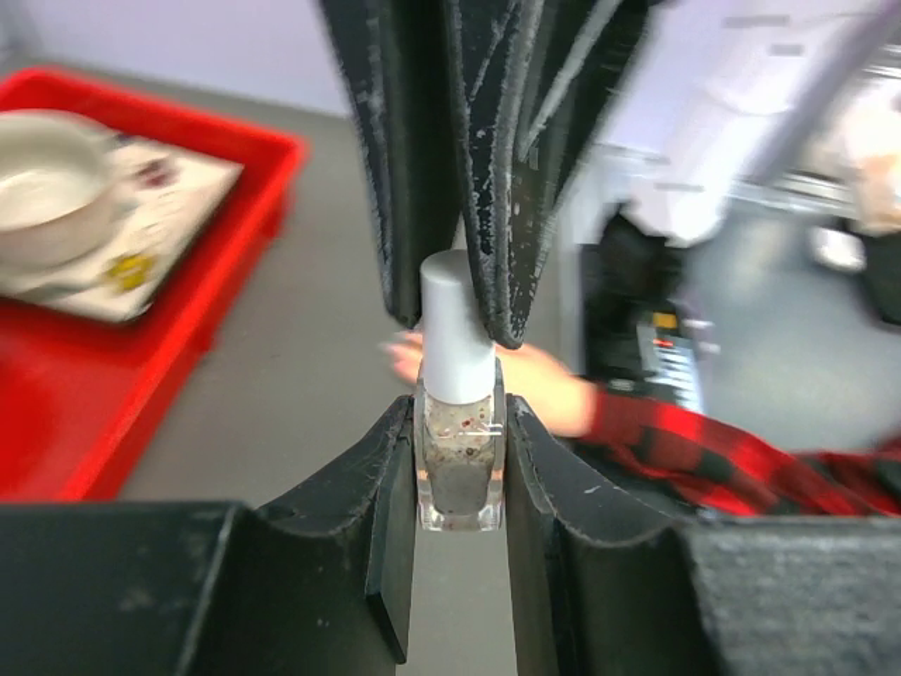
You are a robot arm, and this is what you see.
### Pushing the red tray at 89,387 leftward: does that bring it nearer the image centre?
No.

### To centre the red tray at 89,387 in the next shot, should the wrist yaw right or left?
Left.

